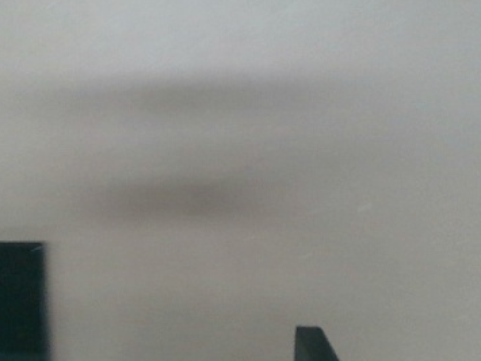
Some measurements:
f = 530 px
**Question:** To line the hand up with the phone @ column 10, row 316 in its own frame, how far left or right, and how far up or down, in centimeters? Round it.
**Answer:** 15 centimeters left; 14 centimeters down.

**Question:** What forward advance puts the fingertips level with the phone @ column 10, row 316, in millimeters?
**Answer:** 324 millimeters.

